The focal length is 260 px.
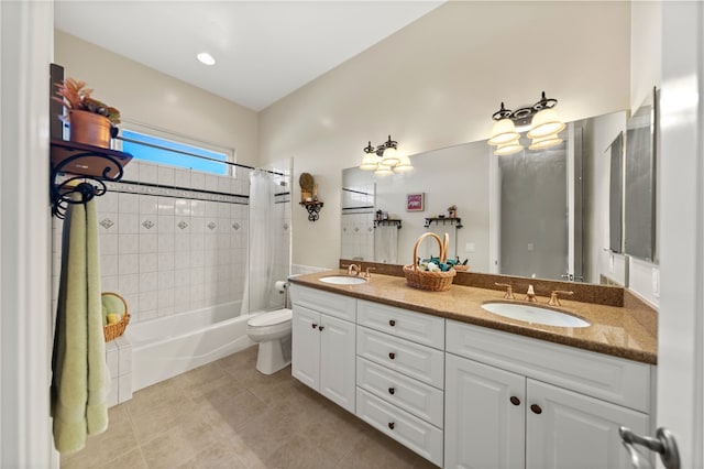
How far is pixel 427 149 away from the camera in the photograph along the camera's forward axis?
1988mm

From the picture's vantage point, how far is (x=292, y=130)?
3012mm

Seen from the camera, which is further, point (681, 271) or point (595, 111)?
point (595, 111)

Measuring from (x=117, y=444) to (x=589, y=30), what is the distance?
11.4 feet

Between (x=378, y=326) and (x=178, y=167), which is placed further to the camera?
(x=178, y=167)

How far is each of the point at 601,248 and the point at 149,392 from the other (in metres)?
3.12

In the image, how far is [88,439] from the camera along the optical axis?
1.55m

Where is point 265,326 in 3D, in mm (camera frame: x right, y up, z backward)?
(-721, -767, -2168)

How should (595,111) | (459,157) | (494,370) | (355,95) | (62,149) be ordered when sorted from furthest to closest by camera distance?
(355,95)
(459,157)
(595,111)
(494,370)
(62,149)

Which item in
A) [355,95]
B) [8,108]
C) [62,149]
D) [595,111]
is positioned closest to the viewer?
[8,108]

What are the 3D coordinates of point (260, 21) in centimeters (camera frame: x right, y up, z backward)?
(-72, 167, -203)

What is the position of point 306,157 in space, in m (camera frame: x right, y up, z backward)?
(-0.50, 0.85, -2.87)

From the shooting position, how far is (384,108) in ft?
7.34

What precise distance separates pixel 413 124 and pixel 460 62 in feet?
1.63

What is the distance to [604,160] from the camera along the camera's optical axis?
1364 millimetres

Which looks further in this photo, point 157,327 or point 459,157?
point 157,327

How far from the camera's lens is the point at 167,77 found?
8.75 ft

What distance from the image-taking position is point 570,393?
3.08 ft

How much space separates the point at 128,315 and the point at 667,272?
2.96 metres

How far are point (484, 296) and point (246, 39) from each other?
2.70m

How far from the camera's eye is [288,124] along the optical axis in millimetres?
3047

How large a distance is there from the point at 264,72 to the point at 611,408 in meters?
3.35

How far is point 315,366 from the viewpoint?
1811mm
